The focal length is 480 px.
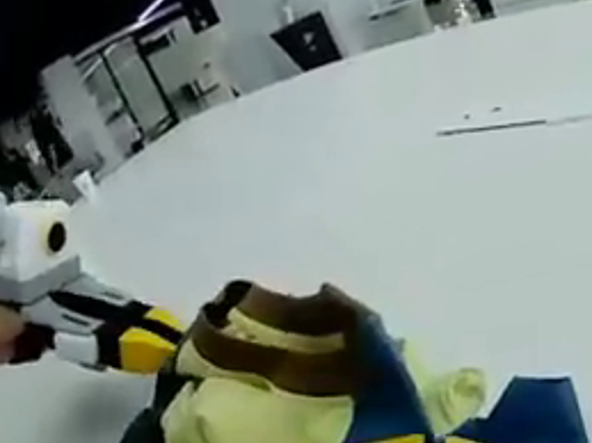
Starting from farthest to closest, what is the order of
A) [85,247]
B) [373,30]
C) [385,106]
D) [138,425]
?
[373,30]
[85,247]
[385,106]
[138,425]

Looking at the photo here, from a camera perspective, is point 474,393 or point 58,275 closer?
point 474,393

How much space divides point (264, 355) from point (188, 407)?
0.049 meters

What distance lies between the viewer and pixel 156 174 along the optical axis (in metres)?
1.187

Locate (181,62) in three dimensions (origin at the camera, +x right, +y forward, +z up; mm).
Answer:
(-1521, 5768, 1952)

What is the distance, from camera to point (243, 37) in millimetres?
3243

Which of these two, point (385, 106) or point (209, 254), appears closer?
point (209, 254)

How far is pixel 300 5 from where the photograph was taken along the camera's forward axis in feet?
9.183

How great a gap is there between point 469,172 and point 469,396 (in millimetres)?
246

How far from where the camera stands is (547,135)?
14.96 inches

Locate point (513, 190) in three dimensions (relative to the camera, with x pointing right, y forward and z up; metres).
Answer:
(0.161, 0.334, 0.023)

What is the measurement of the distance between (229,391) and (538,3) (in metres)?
2.350

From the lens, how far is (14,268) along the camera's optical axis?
0.316 metres

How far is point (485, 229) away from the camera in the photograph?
1.023ft

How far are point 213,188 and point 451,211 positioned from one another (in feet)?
1.595

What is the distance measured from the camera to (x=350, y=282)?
344 millimetres

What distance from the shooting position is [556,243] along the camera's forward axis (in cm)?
26.0

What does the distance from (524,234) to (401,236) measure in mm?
102

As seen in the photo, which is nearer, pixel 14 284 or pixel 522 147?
pixel 14 284

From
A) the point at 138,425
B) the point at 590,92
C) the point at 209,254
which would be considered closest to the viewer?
the point at 138,425

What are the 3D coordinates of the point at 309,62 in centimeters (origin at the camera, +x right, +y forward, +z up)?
(5.4, 277.1, 93.9)

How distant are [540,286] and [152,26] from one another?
21.027 ft

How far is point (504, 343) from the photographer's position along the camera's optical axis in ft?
0.725
